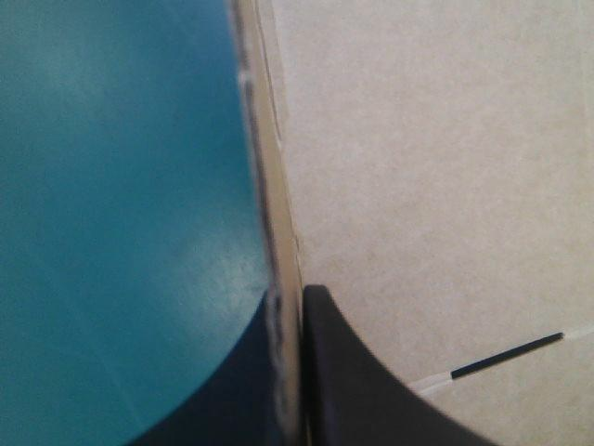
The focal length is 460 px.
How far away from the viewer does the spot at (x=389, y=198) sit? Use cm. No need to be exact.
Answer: 24 centimetres.
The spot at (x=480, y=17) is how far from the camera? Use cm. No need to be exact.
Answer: 22 centimetres.
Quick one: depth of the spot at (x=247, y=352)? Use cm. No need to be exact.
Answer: 8 centimetres.
